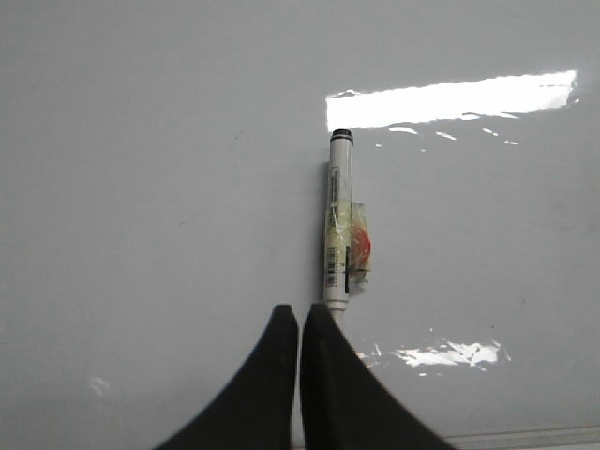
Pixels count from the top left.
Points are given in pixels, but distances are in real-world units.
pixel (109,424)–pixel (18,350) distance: 7.1 cm
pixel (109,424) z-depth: 26.3 cm
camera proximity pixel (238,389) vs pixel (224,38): Pixel (238,389)
